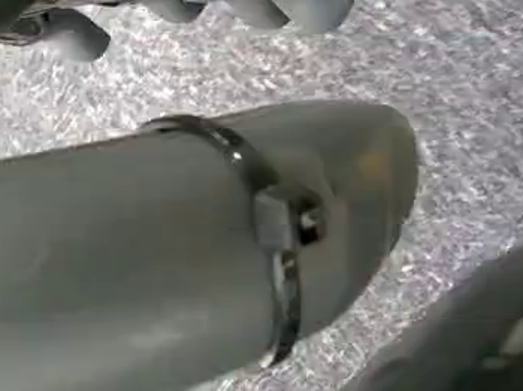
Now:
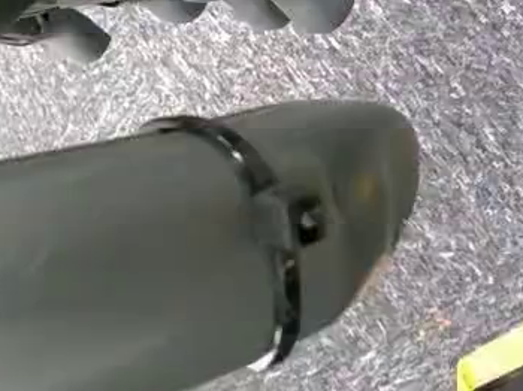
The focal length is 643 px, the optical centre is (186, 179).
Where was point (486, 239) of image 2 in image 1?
[439, 247]
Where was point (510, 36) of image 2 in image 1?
[426, 56]
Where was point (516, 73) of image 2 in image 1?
[437, 89]
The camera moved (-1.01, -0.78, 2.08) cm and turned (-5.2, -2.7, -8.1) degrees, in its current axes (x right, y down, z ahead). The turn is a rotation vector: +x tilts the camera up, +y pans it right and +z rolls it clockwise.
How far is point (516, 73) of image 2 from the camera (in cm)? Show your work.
Same point in image 1: (437, 89)
Lens distortion: small
Corrected for the turn = (437, 89) rotated by (5.2, 2.7, 8.1) degrees = (491, 66)
Shift in x = 491 - 516 = -25 px
Pixels from centre = 491 - 186 = 305 px
Depth = (focal length * move right - pixels from centre * move ahead) / shift = (643 * (-1.01) - 305 * 2.08) / (-25) = (-649.43 - 634.4) / (-25) = -1283.83 / (-25) = 51.4 cm
